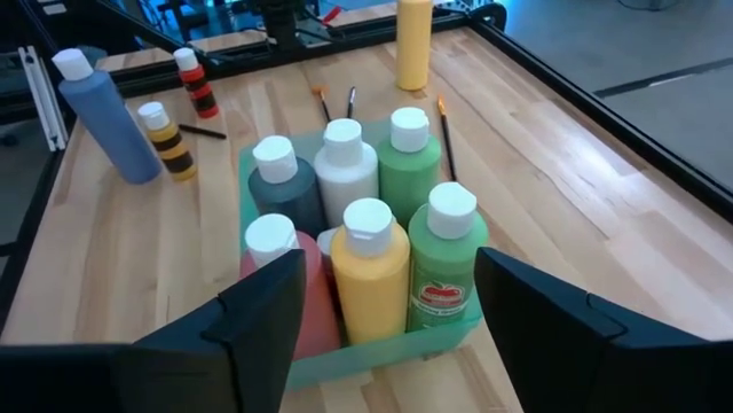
1. A rangefinder aimed at the white cap at x=451, y=201 accidentally measured the purple bottle at x=89, y=92 instead. Is the resulting reading for the white cap at x=451, y=201 too low or too high?
too high
2. Compared with the white cap at x=451, y=201, does the purple bottle at x=89, y=92 need the focus ring turned more toward minimum focus?
no
3. To help someone find the white cap at x=451, y=201, should I tell them to look right of the purple bottle at x=89, y=92 in the image?
yes
4. Would a small pan to the left move the purple bottle at x=89, y=92 closer to the edge of the picture?
no
